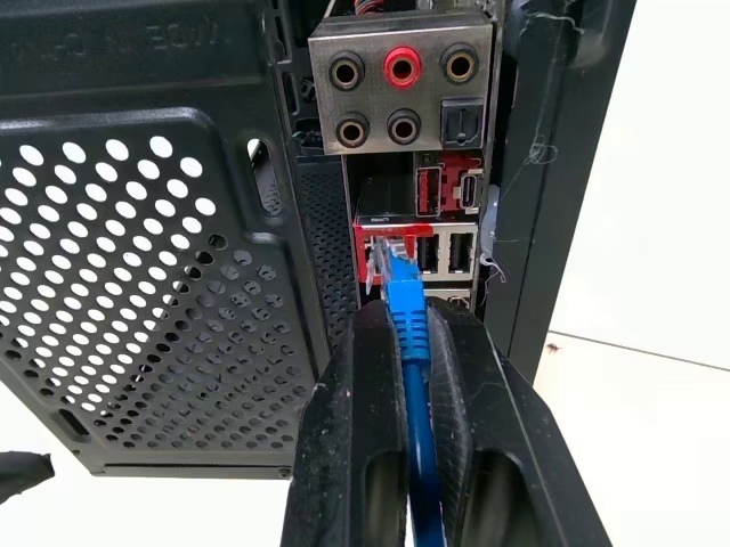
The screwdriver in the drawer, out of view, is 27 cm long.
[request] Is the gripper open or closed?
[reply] Closed on an object
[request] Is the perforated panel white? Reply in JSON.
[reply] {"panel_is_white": false, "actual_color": "black"}
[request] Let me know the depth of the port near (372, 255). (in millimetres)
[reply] 126 millimeters
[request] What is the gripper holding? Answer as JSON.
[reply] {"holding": "blue ethernet cable"}
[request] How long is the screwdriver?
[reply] 27 cm
